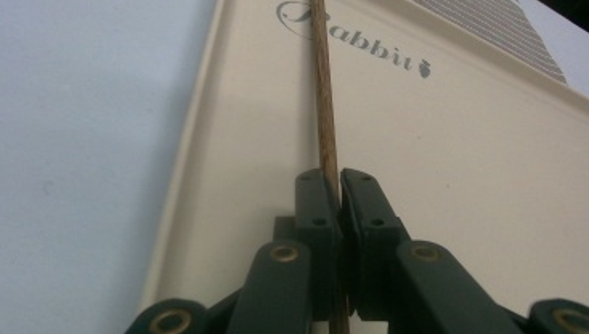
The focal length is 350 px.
Query: Can you tell how far point (x=39, y=93) is from the camera? Reply in plain English.
Result: Somewhere near 102 mm.
Query: Find how much deeper point (x=564, y=12) is than point (x=223, y=50) in this image. Reply in plain English.
Result: Estimated 1089 mm.
Query: Depth check: which is nearer the camera, point (x=142, y=76) or the thin brown wooden chopstick at (x=323, y=105)? Reply in plain English.
Result: Looks like point (x=142, y=76).
